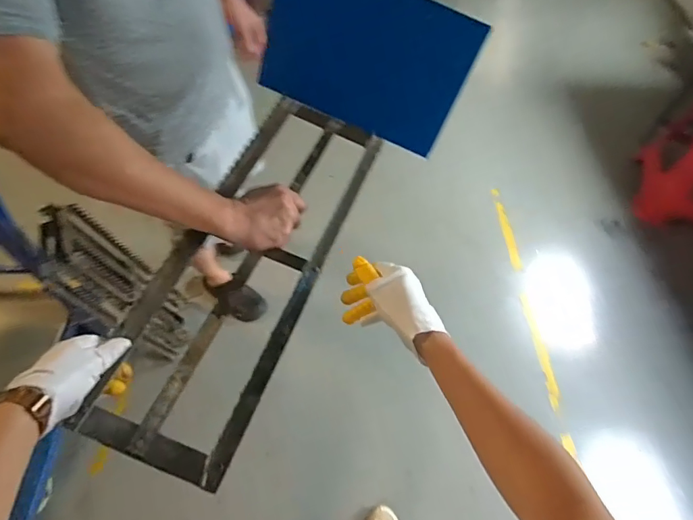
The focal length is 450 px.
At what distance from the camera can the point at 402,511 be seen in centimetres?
140.8

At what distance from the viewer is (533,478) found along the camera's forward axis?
0.39m

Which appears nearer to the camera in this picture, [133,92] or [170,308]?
[133,92]

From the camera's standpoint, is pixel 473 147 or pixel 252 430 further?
pixel 473 147

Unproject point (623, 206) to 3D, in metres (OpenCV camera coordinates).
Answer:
(1.131, -0.220, 1.852)

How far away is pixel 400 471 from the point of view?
4.795ft

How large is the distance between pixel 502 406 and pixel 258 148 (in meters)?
0.49

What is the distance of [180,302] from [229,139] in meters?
0.82

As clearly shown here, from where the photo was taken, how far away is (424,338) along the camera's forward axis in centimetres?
47.1

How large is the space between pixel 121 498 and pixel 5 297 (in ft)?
2.49

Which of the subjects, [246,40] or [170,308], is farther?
[170,308]

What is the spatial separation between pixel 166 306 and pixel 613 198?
1.76 metres

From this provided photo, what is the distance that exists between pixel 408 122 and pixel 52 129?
49.8 cm

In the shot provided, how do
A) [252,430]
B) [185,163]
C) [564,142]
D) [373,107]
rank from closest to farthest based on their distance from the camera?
[373,107] < [185,163] < [252,430] < [564,142]

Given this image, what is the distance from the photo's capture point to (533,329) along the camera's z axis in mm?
1658

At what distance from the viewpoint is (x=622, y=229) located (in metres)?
1.81

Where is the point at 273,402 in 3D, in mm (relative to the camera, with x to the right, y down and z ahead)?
(-228, 445, 1410)

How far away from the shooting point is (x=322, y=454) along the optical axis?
1.42m

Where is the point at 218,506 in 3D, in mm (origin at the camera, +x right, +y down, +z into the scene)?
(-359, 690, 1270)

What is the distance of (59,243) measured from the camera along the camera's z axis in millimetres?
1101

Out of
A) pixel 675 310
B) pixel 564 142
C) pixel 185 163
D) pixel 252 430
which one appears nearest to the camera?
pixel 185 163

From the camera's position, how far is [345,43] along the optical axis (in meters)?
0.70

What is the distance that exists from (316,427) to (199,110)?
1022 mm
